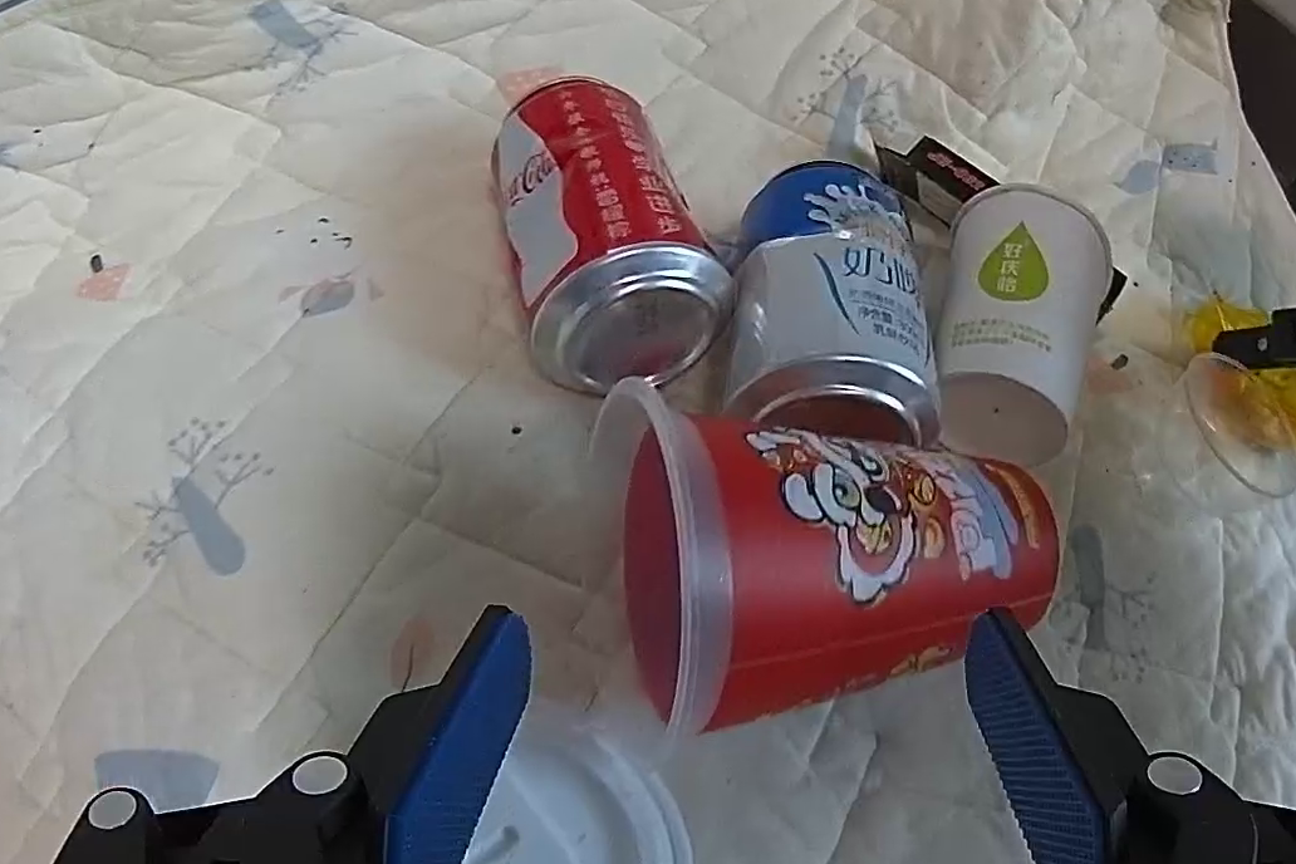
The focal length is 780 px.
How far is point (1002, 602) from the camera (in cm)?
18.6
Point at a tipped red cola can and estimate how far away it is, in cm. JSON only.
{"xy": [594, 235], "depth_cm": 21.5}
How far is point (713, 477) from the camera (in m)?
0.154
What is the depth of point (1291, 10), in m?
0.487
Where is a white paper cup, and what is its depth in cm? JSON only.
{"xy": [1020, 324], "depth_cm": 23.9}
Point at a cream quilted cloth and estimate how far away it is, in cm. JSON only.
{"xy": [116, 310], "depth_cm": 23.0}
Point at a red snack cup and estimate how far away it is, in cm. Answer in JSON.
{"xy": [847, 561], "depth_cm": 16.0}
